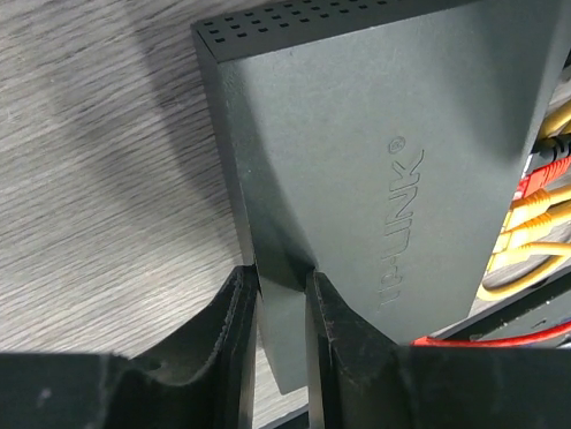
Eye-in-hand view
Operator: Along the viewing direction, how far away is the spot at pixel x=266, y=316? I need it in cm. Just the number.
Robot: 15.5
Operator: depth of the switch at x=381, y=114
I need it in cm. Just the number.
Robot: 11.5
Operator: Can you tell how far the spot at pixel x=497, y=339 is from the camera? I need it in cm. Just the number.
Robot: 32.9
